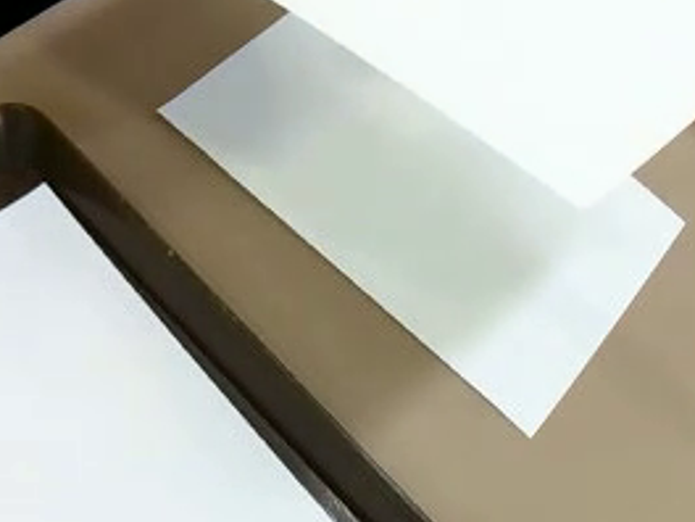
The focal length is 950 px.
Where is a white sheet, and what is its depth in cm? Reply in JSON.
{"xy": [512, 280], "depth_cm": 56.9}
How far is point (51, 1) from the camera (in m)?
0.799
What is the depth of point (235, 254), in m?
0.537
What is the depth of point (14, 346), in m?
0.484
